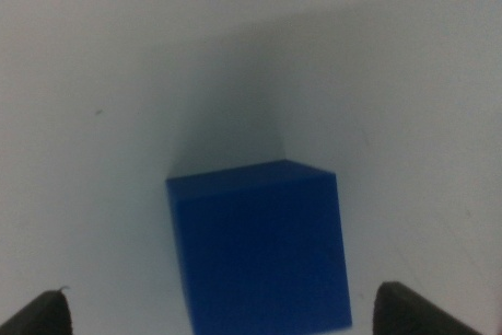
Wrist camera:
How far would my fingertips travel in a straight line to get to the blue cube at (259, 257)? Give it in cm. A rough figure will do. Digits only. 3
